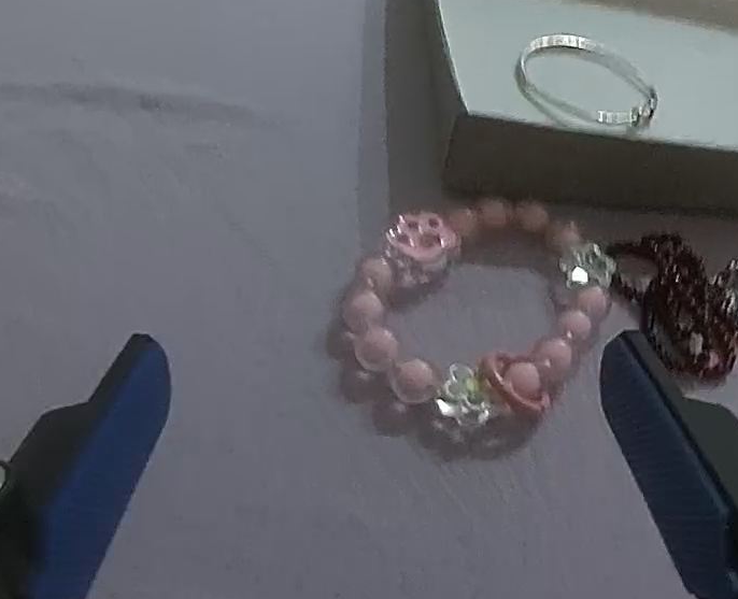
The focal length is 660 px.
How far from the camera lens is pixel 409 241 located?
20.2cm

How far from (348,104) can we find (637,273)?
13.2 centimetres

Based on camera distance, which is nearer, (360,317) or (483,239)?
(360,317)

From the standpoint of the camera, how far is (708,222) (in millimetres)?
236

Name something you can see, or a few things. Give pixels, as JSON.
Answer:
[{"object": "pink bead bracelet", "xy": [468, 329]}, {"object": "thin silver bangle", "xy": [586, 82]}]

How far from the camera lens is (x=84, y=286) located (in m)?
0.189

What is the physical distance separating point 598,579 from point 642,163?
14.2cm

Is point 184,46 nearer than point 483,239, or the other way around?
point 483,239

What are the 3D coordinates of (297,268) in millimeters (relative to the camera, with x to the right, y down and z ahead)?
(-22, -9, 203)

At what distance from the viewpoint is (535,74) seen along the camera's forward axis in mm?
290

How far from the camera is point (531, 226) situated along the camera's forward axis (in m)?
0.219

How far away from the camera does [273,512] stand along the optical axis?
15.4cm

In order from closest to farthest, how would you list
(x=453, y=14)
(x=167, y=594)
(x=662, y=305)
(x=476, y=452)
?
(x=167, y=594) → (x=476, y=452) → (x=662, y=305) → (x=453, y=14)

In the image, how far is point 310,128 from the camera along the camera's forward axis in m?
0.248

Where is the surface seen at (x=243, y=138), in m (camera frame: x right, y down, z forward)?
(-0.048, -0.060, 0.241)

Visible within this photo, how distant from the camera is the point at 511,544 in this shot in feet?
0.504

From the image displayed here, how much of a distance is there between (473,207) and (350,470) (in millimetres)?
108

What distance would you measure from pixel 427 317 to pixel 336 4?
20.0 cm
